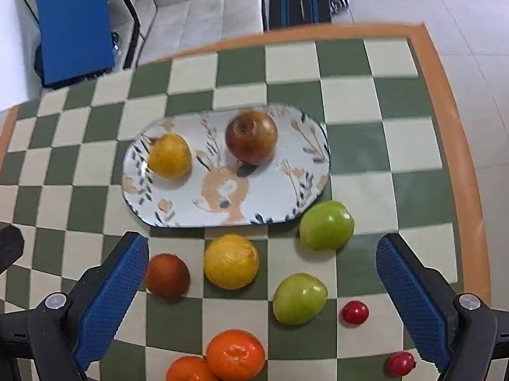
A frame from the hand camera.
> Looking at the picture, what's the actual width of the lemon at <231, 257>?
Approximately 59 mm.
> The small green apple at <327, 225> or the plate, farther from camera?
I think the plate.
> need width of the red apple at <250, 136>
60 mm or so.
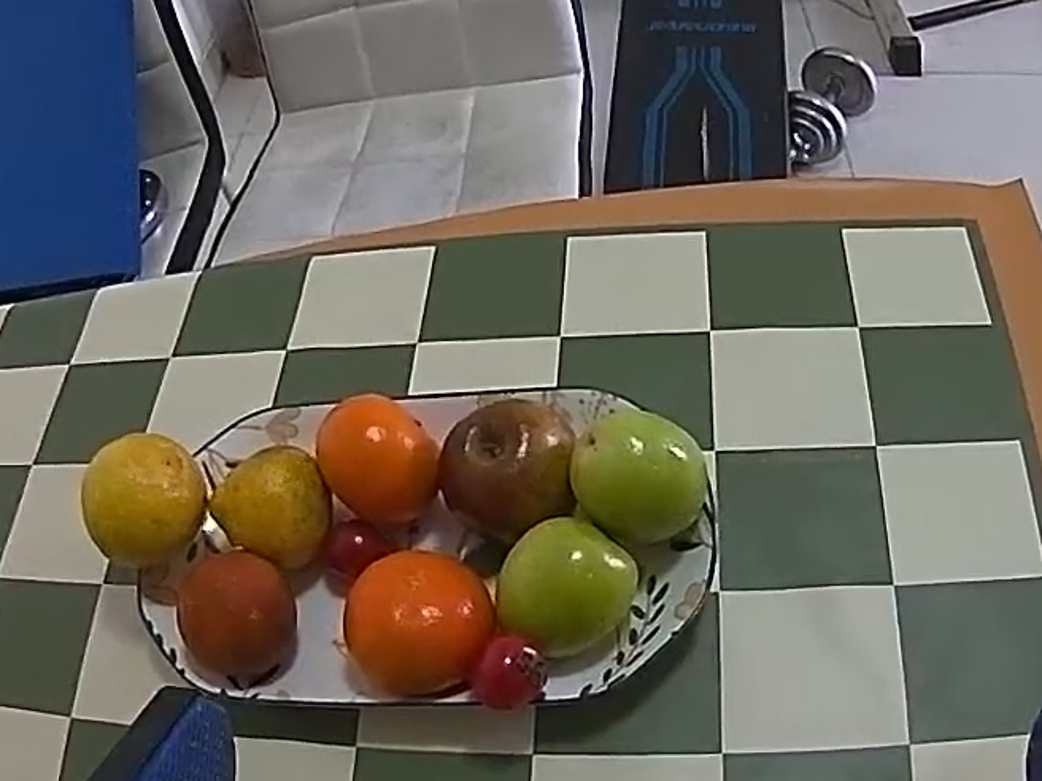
> Looking at the picture, what's the actual width of the dark red apple at <505, 462>?
Approximately 56 mm.
